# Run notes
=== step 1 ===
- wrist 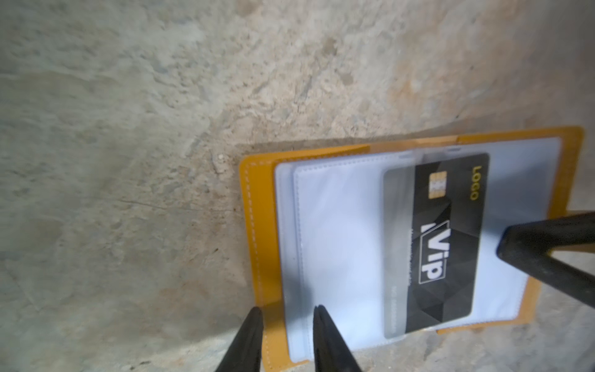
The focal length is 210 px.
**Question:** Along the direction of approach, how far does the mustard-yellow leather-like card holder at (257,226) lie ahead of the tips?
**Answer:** Roughly 0.4 inches.

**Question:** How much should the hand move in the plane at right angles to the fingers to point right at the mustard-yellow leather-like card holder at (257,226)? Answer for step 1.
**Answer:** 0.5 inches to the left and 1.5 inches up.

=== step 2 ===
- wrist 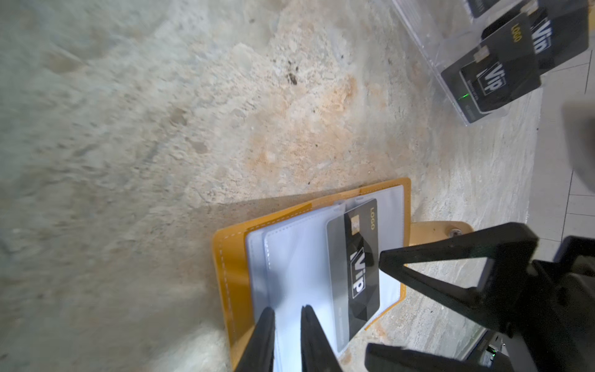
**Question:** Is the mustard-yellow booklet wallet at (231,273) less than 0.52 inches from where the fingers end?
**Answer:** No.

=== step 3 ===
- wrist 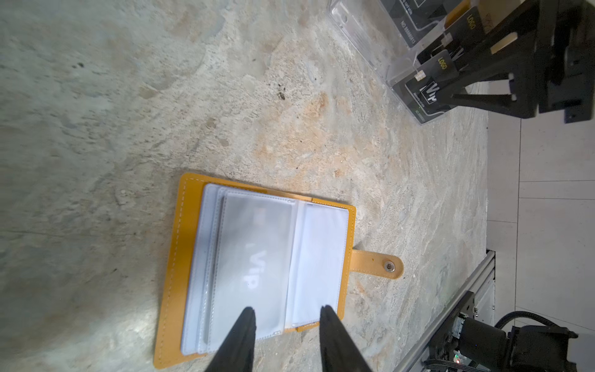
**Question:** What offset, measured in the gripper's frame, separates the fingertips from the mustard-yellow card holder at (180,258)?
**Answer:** 2.5 inches to the left, 0.2 inches up and 1.1 inches forward.

